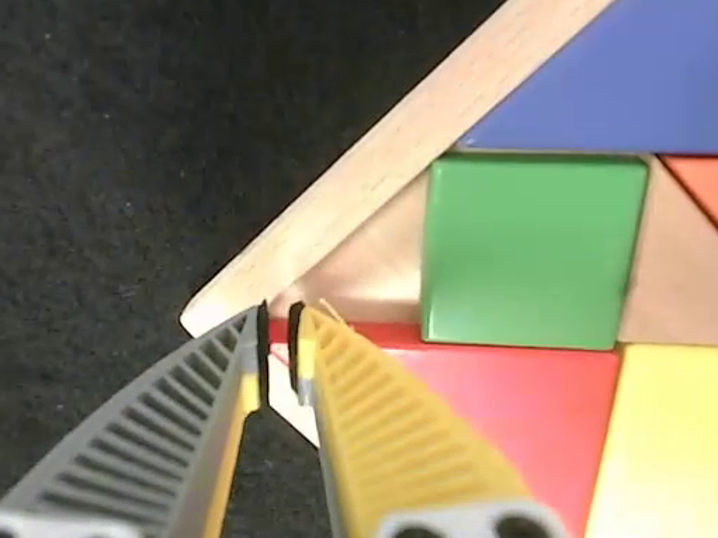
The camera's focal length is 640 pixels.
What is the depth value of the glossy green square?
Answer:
0.119 meters from the camera.
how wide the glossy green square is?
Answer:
Around 0.038 meters across.
